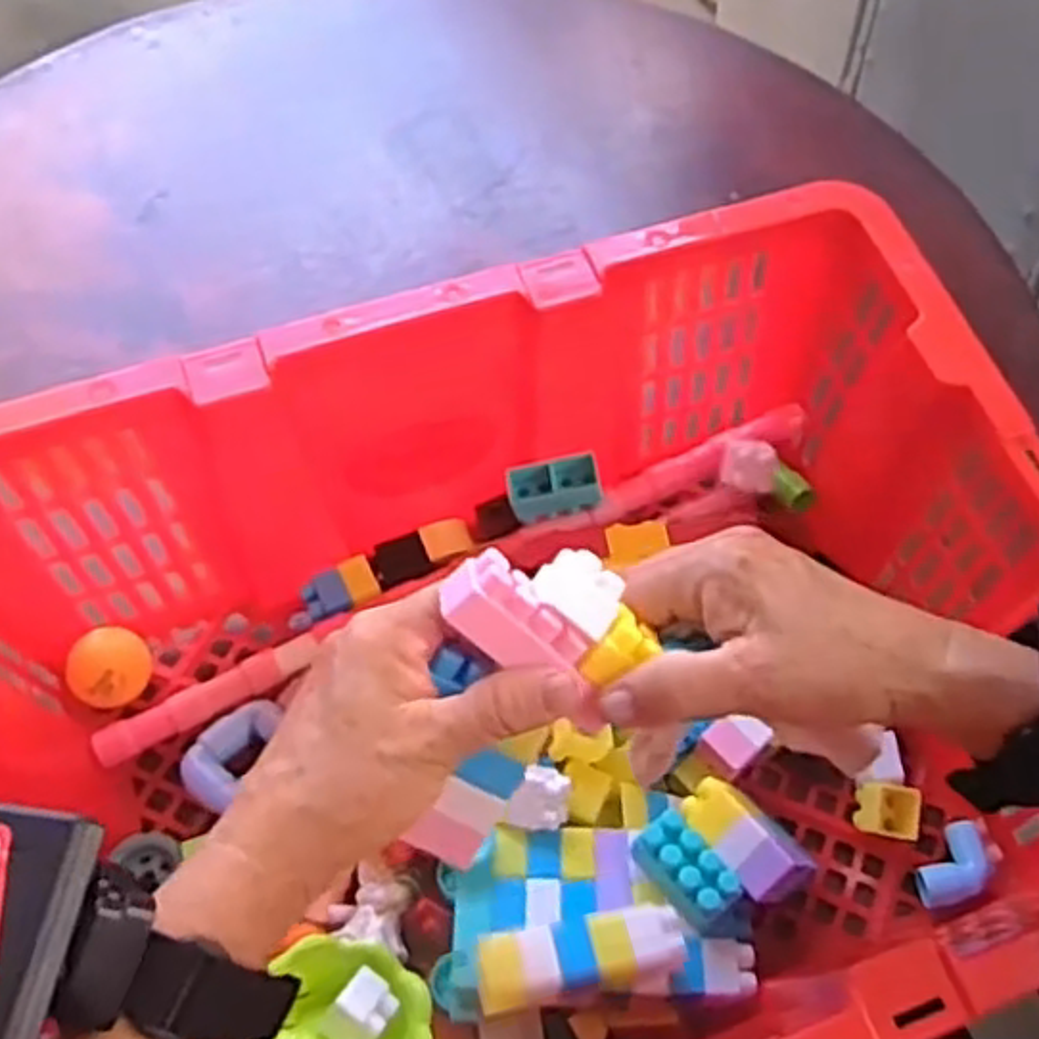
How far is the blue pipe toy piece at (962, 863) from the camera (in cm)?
54.4
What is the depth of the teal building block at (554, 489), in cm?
60.3
